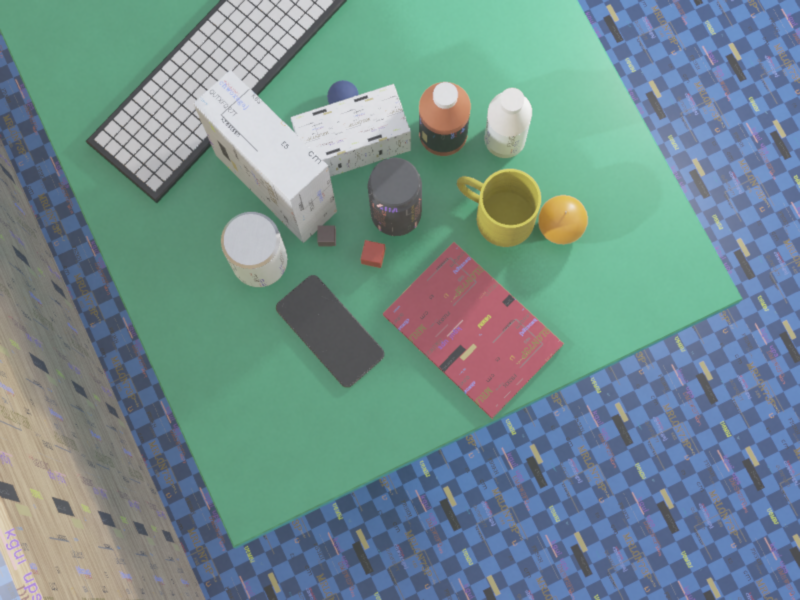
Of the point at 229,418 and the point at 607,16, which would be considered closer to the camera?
the point at 229,418

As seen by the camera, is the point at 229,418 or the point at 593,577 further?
the point at 593,577

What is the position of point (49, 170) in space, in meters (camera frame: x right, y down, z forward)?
(-0.644, -0.238, 2.559)

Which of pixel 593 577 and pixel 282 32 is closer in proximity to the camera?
pixel 282 32

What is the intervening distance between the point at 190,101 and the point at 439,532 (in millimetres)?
923

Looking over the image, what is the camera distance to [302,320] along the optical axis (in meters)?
1.82

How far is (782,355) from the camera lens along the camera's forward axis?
8.101 ft

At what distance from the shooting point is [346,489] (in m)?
1.78

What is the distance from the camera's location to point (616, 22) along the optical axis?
260.9 centimetres

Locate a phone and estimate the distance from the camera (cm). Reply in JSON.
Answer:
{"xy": [330, 331], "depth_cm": 182.0}

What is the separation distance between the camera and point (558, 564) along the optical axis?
239.5 centimetres

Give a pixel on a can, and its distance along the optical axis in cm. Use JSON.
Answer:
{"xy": [254, 249], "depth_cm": 174.0}

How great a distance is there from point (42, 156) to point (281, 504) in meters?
1.07

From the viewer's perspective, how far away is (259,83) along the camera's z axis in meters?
1.89

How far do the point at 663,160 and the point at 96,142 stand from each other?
2.505 ft

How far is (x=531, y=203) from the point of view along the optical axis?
1837 mm

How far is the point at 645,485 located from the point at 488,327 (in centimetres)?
74.0

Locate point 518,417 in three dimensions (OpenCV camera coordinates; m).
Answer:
(0.209, 0.207, 2.451)

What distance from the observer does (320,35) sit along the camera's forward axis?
1.92 metres
